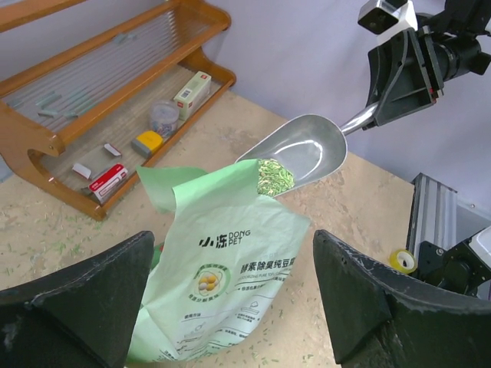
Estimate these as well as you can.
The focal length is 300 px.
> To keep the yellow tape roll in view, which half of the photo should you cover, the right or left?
left
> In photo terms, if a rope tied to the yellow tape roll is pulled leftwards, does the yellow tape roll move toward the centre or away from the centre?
toward the centre
